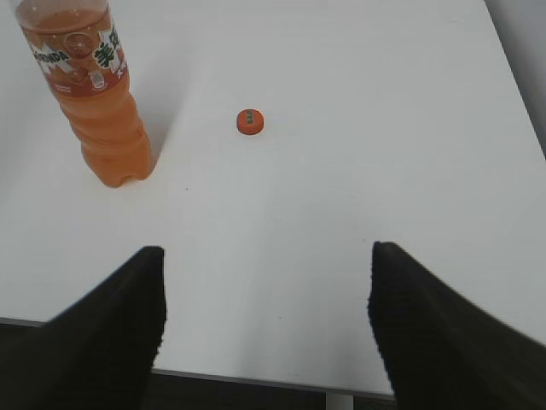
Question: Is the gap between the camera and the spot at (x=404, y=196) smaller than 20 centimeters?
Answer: no

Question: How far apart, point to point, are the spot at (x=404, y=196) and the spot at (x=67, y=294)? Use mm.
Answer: 319 millimeters

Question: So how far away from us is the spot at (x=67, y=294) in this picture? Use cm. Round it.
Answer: 35 centimeters

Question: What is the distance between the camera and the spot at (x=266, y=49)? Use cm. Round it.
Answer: 56 centimeters

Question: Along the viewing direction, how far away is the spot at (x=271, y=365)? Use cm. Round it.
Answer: 32 centimeters

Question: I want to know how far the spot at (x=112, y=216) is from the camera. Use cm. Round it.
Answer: 39 centimeters

